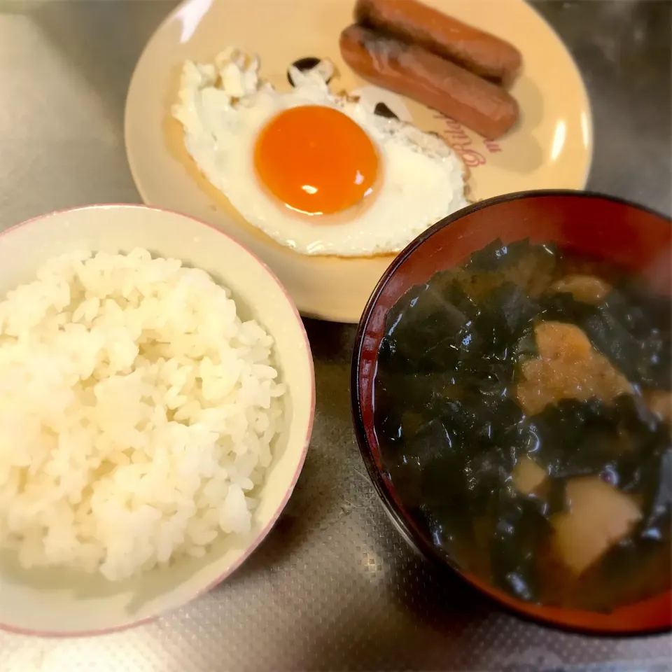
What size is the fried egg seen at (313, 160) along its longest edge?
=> approx. 98 mm
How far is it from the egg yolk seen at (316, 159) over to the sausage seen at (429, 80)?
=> approx. 47 mm
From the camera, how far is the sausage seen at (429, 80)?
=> approx. 306 mm
